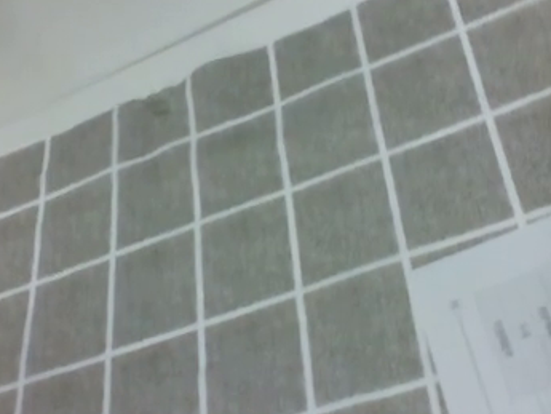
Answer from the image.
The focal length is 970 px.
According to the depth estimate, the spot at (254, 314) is 33.9 cm from the camera.
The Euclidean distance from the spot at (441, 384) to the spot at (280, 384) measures 5.6 cm.
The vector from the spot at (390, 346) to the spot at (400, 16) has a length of 15.1 cm.
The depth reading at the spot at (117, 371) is 35.0 cm.
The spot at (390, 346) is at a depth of 30.6 cm.
